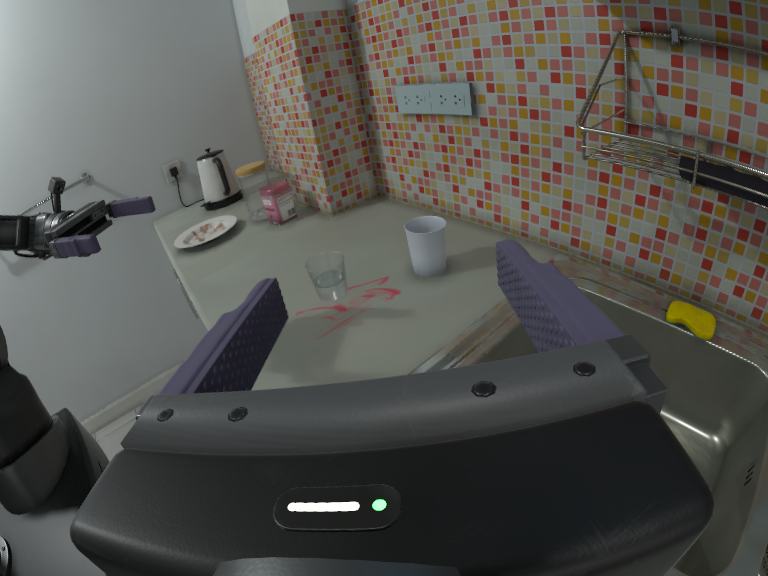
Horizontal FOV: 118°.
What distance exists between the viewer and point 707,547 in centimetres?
26.5

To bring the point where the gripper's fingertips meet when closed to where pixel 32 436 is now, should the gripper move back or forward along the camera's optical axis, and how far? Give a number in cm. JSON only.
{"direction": "forward", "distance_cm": 9.7}

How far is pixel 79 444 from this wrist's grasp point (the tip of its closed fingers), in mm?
468

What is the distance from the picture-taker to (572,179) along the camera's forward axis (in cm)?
63.0

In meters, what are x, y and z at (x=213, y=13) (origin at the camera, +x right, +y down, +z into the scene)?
(-0.782, -1.259, 1.261)

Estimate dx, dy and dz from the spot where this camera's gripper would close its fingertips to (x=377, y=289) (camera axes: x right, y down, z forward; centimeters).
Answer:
(-1.4, 0.6, 52.6)

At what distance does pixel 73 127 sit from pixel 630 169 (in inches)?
73.73

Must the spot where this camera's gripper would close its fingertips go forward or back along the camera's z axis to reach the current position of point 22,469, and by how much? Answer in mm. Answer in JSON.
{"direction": "forward", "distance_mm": 64}

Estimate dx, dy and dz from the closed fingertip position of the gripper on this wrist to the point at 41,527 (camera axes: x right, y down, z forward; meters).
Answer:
(-0.389, 0.275, 0.043)

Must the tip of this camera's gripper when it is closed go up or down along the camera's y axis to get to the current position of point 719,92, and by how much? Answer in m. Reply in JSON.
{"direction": "up", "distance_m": 0.284}

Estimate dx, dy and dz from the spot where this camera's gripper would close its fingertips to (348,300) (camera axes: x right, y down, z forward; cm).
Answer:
(-6.8, 2.7, 51.1)

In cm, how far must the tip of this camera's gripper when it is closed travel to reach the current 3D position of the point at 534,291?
8.1

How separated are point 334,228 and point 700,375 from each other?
2.995ft

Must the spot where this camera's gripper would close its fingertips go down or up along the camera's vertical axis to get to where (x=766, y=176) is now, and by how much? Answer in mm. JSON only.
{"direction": "up", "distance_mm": 109}

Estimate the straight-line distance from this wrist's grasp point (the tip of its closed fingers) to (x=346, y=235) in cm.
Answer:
77.5

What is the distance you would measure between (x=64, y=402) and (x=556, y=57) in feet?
7.764

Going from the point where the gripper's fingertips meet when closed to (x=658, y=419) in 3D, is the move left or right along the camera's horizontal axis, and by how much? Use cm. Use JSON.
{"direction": "right", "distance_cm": 4.4}

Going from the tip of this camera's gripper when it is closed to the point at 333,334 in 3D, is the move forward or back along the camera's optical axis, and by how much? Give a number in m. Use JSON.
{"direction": "forward", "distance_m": 0.434}

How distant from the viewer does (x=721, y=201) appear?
410mm

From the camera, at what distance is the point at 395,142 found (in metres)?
0.976
